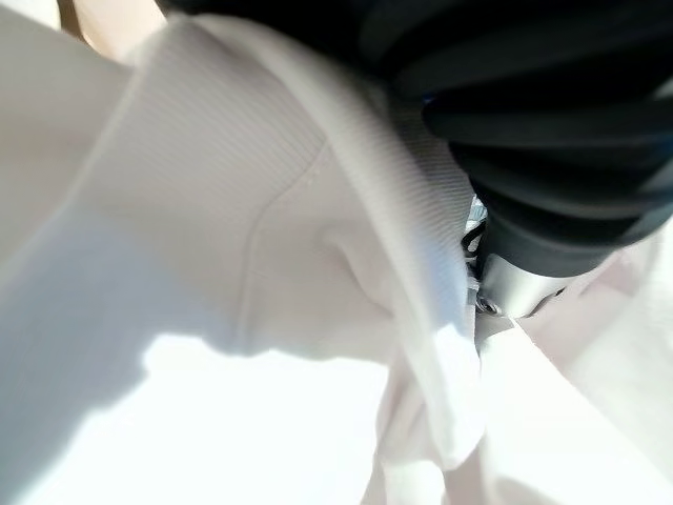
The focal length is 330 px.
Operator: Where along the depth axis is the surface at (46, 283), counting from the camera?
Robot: 3.9 inches.
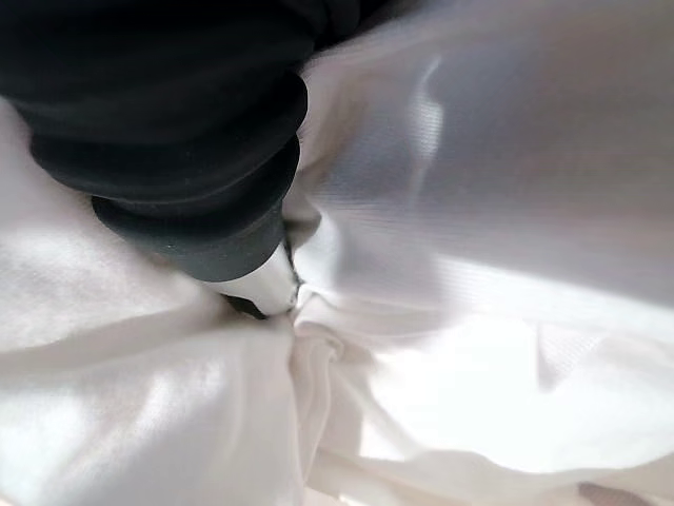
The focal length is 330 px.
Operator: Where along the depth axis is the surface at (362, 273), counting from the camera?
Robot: 3.3 inches.
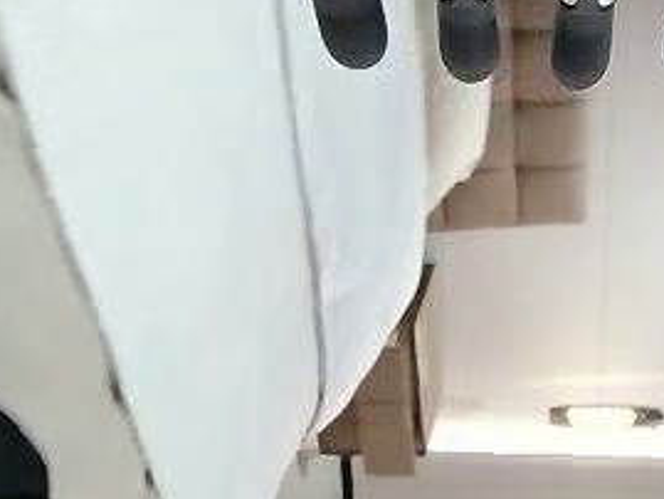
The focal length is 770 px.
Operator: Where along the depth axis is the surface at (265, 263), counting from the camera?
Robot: 31.4 inches.
